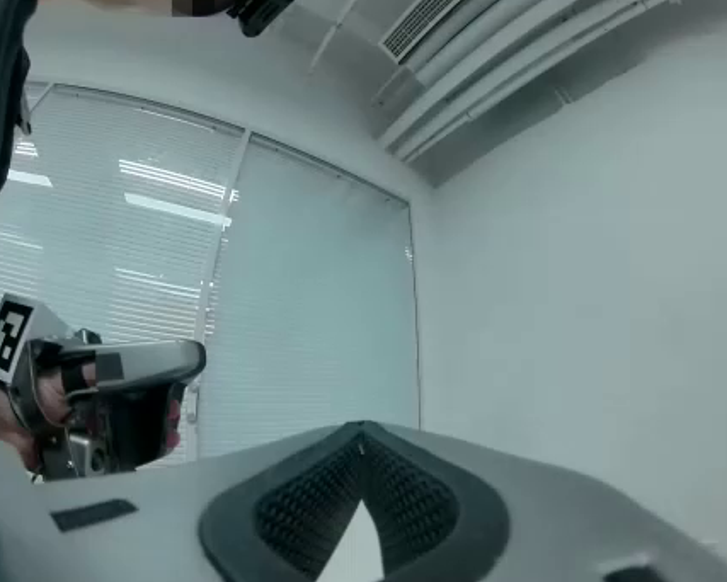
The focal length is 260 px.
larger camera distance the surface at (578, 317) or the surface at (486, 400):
The surface at (486, 400).
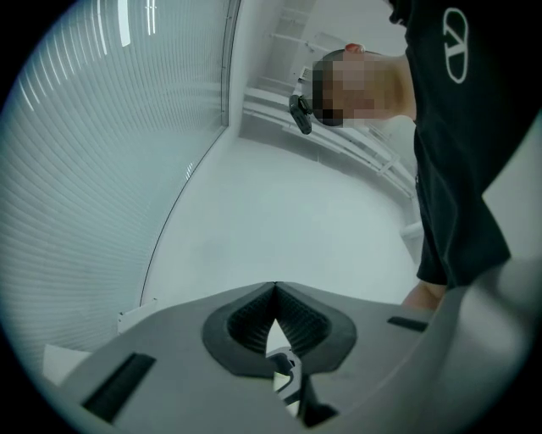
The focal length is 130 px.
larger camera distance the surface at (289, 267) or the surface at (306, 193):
The surface at (306, 193).
